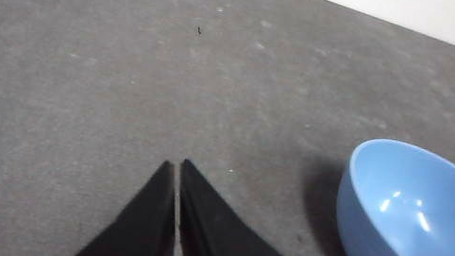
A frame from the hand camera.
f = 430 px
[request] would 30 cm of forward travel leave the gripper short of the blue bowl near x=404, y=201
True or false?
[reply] False
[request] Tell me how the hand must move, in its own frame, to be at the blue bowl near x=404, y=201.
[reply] Right 17 cm; down 13 cm; forward 16 cm
